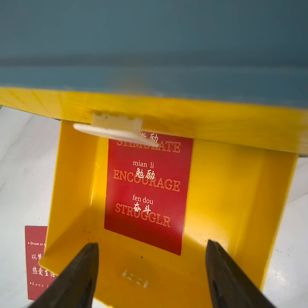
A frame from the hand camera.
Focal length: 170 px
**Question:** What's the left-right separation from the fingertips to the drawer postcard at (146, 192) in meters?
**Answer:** left: 0.007

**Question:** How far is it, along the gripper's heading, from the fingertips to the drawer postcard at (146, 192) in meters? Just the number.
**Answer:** 0.092

